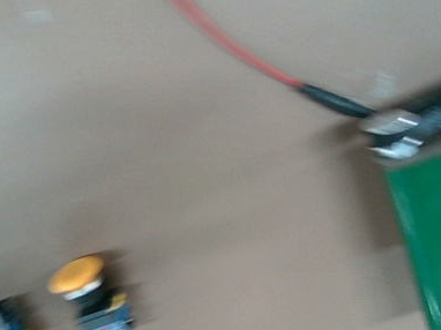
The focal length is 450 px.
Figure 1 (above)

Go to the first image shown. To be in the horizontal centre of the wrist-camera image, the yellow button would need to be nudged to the right.
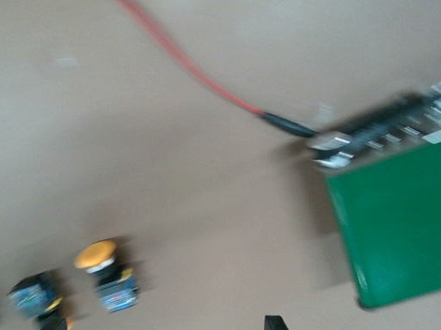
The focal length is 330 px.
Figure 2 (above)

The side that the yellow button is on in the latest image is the left.
